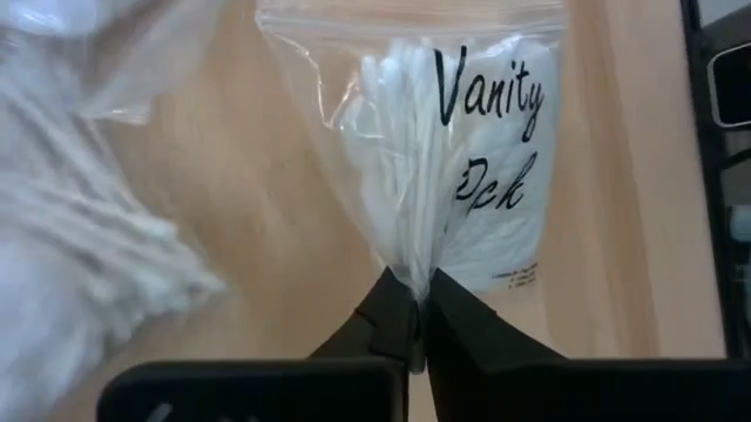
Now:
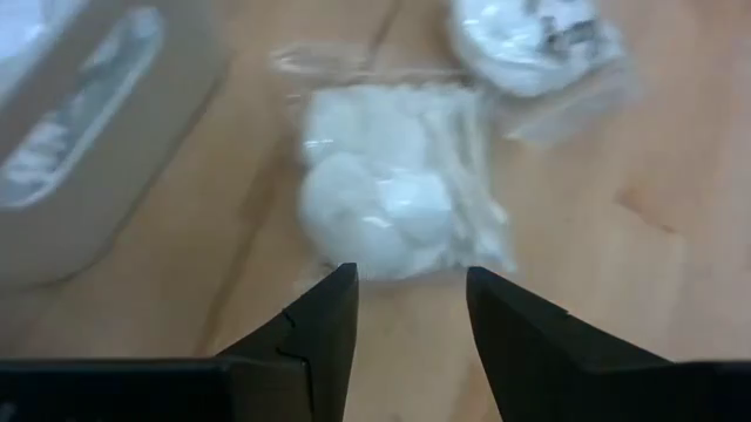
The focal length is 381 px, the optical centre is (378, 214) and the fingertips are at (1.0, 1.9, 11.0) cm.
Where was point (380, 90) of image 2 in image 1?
out of view
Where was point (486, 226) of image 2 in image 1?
[143, 257]
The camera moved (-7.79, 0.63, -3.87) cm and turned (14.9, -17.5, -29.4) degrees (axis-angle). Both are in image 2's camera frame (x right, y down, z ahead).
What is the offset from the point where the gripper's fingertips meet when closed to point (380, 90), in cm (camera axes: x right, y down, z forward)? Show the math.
Match in image 1: out of view, so can't triangulate
Depth by eye ≈ 15.9 cm
Right of the camera = (x - centre x) · depth / focal length = (380 - 378) · 15.9 / 381 = 0.1 cm
Down from the camera = (y - centre y) · depth / focal length = (90 - 214) · 15.9 / 381 = -5.2 cm
Offset = (right, down, depth) - fingertips = (0.1, -5.2, 15.9) - (1.0, 1.9, 11.0) = (-0.9, -7.1, 4.9) cm
Would the fingertips close on that exact spot? no
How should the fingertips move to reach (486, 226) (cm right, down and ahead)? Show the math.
Match in image 1: (143, 257)
Lens distortion: small
Corrected for the turn = (143, 257) rotated by (-14.9, 17.5, 29.4) degrees = (259, 262)
Parallax in x = 259 - 486 = -227 px
Pixels from centre = 259 - 378 = -119 px
Depth = (focal length · move right - pixels from centre · move ahead) / parallax = (381 · (-7.79) - (-119) · (-3.87)) / (-227) = (-2967.99 - 460.53) / (-227) = -3428.52 / (-227) = 15.1 cm
Right of the camera = (x - centre x) · depth / focal length = (486 - 378) · 15.1 / 381 = 4.3 cm
Down from the camera = (y - centre y) · depth / focal length = (226 - 214) · 15.1 / 381 = 0.5 cm
Offset = (right, down, depth) - fingertips = (4.3, 0.5, 15.1) - (1.0, 1.9, 11.0) = (3.3, -1.4, 4.1) cm
Would the fingertips close on that exact spot? no
